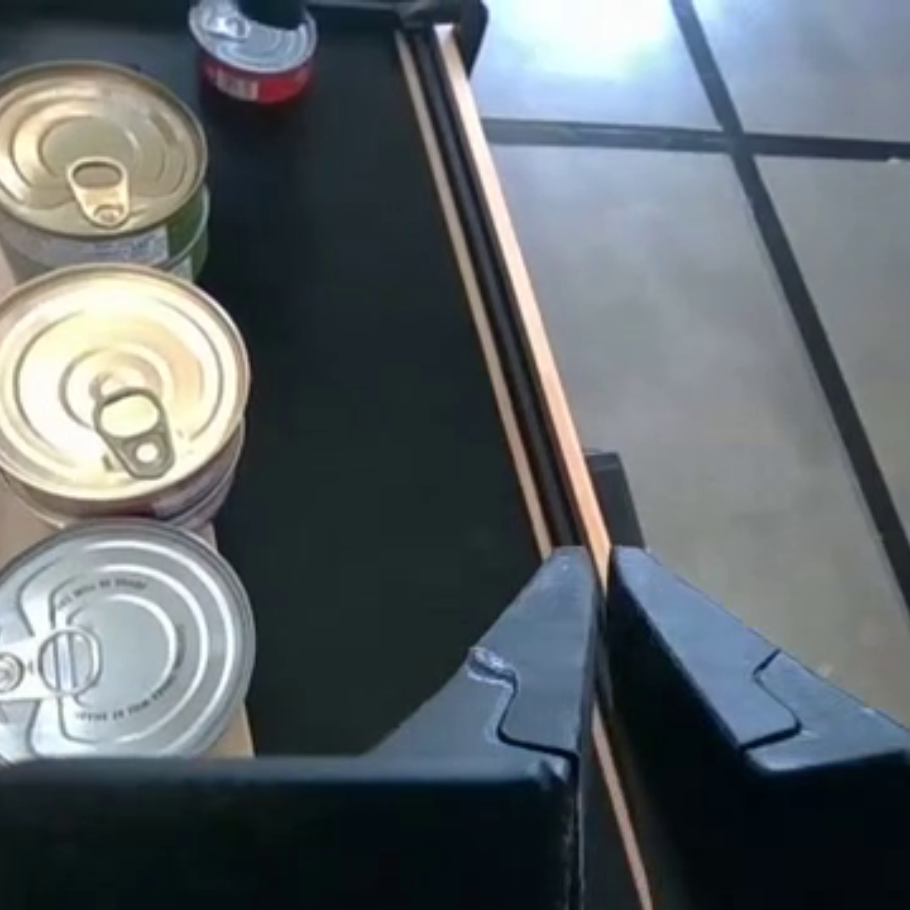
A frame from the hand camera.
Query: Would you need to subtract from the gold tin at (104, 357)'s x-coordinate to reach the centre's x?
Result: No.
Query: Pulling the gold tin at (104, 357) to centre it in the picture: is the leading edge its right or left side?
Result: Right.
Query: Which of the gold tin at (104, 357) or the gold pull-tab lid at (127, 418) would a compact lightbox more easily hold for photographing?
Result: The gold pull-tab lid.
Query: Suppose the gold-lidded tin at (82, 137) gets nudged to the left in the picture; would it end up more centred?
Result: No.
